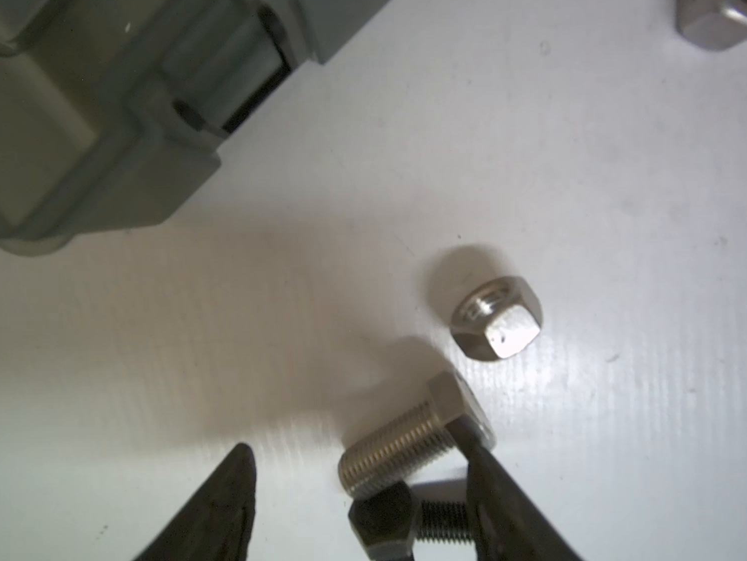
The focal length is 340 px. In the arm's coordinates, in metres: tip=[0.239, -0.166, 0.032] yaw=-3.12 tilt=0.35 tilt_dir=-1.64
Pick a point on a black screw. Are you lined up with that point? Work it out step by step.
Black screw: at (393, 523)
Going straight down, the gripper lands at: (358, 420)
Error right in the picture ≈ 0.010 m
Error up in the picture ≈ -0.024 m
Picture right, in the arm's axes = (cos(yaw), sin(yaw)) = (cos(-3.12), sin(-3.12)) = (-1.000, -0.022)
Picture up, in the arm's axes = (-sin(yaw), cos(yaw)) = (0.022, -1.000)
Move = error right × picture right + error up × picture up = 0.010 × (-1.000, -0.022) + (-0.024) × (0.022, -1.000) = (-0.011, 0.024) m
New position = tip + move = (0.239, -0.166) + (-0.011, 0.024) = (0.228, -0.142) m
Distance to move = √((-0.011)² + 0.024²) = 0.026 m
Lined up (within 0.02 m)? 0.026 ≥ 0.02, so no
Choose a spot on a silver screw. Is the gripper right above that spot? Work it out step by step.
Silver screw: at (393, 445)
Going straight down, the gripper lands at: (358, 420)
Error right in the picture ≈ 0.012 m
Error up in the picture ≈ -0.004 m
Picture right, in the arm's axes = (cos(yaw), sin(yaw)) = (cos(-3.12), sin(-3.12)) = (-1.000, -0.022)
Picture up, in the arm's axes = (-sin(yaw), cos(yaw)) = (0.022, -1.000)
Move = error right × picture right + error up × picture up = 0.012 × (-1.000, -0.022) + (-0.004) × (0.022, -1.000) = (-0.012, 0.004) m
New position = tip + move = (0.239, -0.166) + (-0.012, 0.004) = (0.227, -0.162) m
Distance to move = √((-0.012)² + 0.004²) = 0.013 m
Lined up (within 0.02 m)? 0.013 < 0.02, so yes
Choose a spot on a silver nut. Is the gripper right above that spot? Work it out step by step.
Silver nut: at (498, 315)
Going straight down, the gripper lands at: (358, 420)
Error right in the picture ≈ 0.036 m
Error up in the picture ≈ 0.041 m
Picture right, in the arm's axes = (cos(yaw), sin(yaw)) = (cos(-3.12), sin(-3.12)) = (-1.000, -0.022)
Picture up, in the arm's axes = (-sin(yaw), cos(yaw)) = (0.022, -1.000)
Move = error right × picture right + error up × picture up = 0.036 × (-1.000, -0.022) + 0.041 × (0.022, -1.000) = (-0.035, -0.042) m
New position = tip + move = (0.239, -0.166) + (-0.035, -0.042) = (0.204, -0.208) m
Distance to move = √((-0.035)² + (-0.042)²) = 0.055 m
Lined up (within 0.02 m)? 0.055 ≥ 0.02, so no
